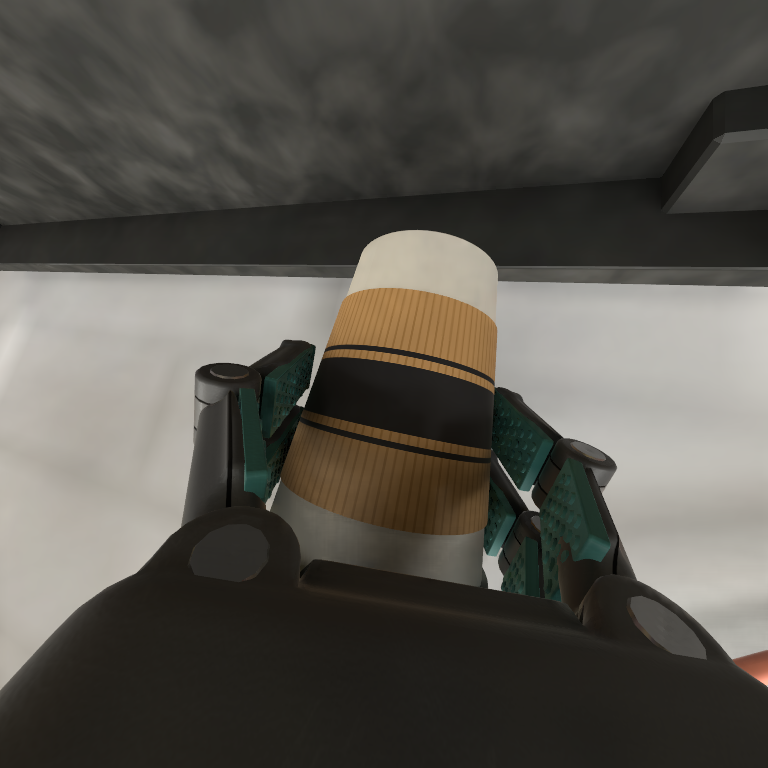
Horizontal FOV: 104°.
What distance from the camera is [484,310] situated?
0.327ft

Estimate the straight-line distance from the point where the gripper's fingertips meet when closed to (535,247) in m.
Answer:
0.182

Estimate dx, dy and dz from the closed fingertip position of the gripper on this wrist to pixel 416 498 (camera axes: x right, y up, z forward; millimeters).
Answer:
(5, -11, -49)

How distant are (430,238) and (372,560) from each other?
96 mm

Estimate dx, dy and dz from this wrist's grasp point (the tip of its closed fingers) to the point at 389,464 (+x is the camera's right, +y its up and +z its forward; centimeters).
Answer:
(-0.2, -0.2, -4.8)

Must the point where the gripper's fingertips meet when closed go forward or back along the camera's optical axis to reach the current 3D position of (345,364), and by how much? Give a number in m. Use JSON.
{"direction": "back", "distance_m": 0.035}

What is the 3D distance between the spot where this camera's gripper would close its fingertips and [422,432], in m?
0.046

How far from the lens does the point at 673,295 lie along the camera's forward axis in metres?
0.246

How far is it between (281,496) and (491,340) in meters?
0.086

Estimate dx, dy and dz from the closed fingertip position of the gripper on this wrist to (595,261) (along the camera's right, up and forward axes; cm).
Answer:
(14.0, 10.2, 7.5)

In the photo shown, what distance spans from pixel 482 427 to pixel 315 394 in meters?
0.055

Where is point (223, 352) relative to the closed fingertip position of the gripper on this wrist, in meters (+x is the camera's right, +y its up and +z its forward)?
(-0.204, 0.059, 0.246)

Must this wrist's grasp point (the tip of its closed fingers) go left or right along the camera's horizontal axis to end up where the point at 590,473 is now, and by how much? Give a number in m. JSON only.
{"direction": "right", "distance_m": 0.051}

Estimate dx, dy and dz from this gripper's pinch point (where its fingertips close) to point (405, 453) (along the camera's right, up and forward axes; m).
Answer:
(0.002, 0.000, -0.047)

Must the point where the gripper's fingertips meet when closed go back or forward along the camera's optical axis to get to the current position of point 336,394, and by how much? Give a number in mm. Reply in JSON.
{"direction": "back", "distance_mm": 37}

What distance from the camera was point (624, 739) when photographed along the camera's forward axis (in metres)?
0.026

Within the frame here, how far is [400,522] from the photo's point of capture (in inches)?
3.02

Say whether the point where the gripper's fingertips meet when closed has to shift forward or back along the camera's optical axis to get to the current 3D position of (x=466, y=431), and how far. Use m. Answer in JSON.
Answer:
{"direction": "back", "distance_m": 0.040}

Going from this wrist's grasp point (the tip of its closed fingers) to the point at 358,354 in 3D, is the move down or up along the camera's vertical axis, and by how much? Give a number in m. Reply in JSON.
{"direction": "up", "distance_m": 0.028}

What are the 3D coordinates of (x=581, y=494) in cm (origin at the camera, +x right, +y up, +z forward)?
(4.4, -2.5, 6.7)
